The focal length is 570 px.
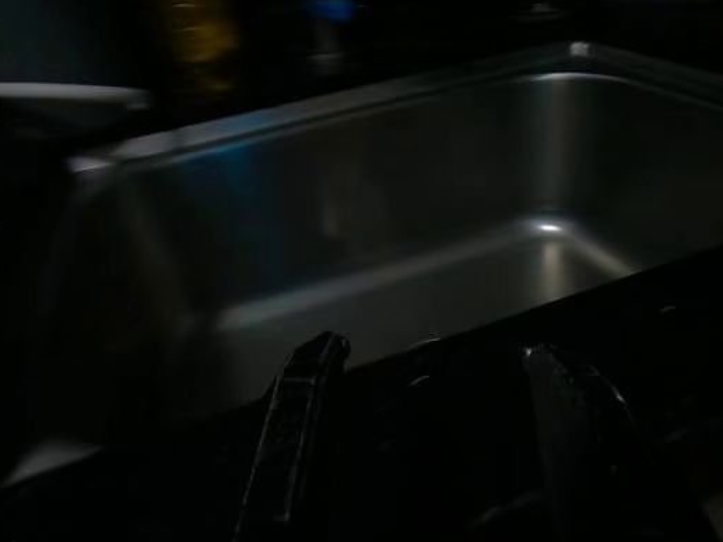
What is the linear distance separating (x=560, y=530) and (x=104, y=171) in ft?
1.67

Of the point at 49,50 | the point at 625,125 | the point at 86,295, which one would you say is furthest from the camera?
the point at 625,125

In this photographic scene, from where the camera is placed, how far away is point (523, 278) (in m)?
0.59

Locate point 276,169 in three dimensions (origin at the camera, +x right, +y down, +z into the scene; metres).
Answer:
(-0.079, -0.096, 0.546)

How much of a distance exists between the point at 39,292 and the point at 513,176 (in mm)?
453

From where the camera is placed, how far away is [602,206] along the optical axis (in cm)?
58.4

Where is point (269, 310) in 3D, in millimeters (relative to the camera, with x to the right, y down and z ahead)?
(-94, 41, 591)

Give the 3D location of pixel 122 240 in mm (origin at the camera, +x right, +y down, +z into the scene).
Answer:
(-199, -25, 489)

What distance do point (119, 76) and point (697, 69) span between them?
0.48m

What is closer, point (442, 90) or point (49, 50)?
point (49, 50)

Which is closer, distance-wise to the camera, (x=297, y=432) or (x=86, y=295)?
(x=297, y=432)

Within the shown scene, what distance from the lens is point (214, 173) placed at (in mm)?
532

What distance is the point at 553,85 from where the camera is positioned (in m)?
0.56

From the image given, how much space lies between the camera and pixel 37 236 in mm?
394

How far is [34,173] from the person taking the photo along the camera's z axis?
451 millimetres

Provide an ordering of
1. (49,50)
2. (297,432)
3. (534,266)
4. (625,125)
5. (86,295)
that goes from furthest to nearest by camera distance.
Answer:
(534,266) → (625,125) → (49,50) → (86,295) → (297,432)

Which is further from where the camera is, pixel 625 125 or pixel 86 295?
pixel 625 125

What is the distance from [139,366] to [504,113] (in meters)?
0.42

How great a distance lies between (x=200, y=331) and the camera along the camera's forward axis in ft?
1.84

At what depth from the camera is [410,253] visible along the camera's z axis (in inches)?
24.21

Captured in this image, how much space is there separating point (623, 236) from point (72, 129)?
521 millimetres

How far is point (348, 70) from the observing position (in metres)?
0.56

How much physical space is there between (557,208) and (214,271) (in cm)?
36.9
